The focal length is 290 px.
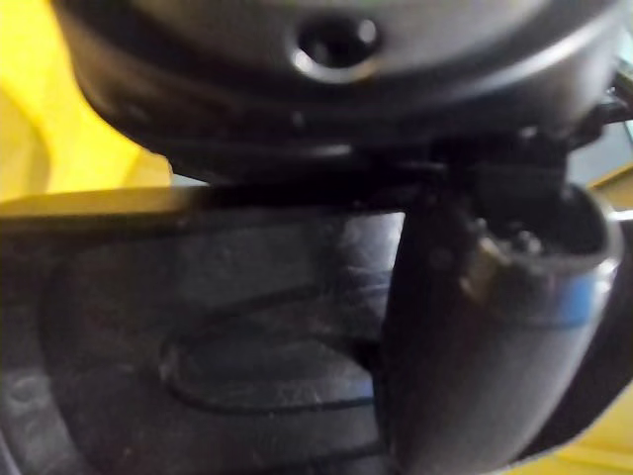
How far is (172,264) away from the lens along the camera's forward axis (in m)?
0.071

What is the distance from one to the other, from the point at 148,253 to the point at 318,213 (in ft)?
0.136

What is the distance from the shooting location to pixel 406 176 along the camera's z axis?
0.062m

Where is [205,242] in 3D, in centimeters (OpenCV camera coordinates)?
(-2.9, -0.3, 6.9)

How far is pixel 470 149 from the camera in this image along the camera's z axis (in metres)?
0.053

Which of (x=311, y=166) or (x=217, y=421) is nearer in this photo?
(x=311, y=166)

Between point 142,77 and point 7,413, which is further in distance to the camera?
point 7,413

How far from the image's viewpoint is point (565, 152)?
5.0 cm

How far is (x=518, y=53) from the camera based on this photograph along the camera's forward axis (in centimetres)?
4.2

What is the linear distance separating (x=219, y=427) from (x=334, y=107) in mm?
92

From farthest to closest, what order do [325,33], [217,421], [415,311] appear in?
[217,421] → [415,311] → [325,33]

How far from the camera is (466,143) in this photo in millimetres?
53

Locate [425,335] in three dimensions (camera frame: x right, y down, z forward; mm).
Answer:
(20, 17, 61)

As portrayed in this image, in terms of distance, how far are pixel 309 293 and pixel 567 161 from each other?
0.059m

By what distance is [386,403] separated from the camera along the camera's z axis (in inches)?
3.40

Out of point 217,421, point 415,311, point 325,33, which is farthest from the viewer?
point 217,421

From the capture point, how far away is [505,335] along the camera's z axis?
0.157 feet

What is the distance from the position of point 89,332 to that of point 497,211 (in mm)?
100

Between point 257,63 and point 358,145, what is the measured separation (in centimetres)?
2.0

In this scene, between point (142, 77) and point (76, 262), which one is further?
point (76, 262)

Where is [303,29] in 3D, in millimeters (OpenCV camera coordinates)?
(-4, -32, 42)

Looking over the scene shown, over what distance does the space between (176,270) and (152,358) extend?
0.030m

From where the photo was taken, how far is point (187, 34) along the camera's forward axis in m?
0.041
